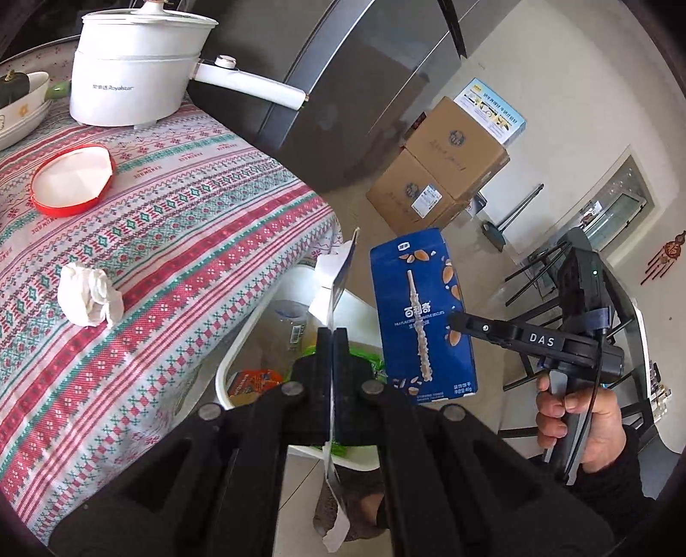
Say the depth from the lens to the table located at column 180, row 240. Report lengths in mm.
I'd estimate 224 mm.

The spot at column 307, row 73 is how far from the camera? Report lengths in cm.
I'd say 39.6 cm.

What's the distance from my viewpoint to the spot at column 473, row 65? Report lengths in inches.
Roughly 67.9 in from the viewpoint.

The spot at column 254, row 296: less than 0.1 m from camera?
No

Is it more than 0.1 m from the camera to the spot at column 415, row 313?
Yes

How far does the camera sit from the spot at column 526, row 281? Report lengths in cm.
Roughly 198.5 cm.

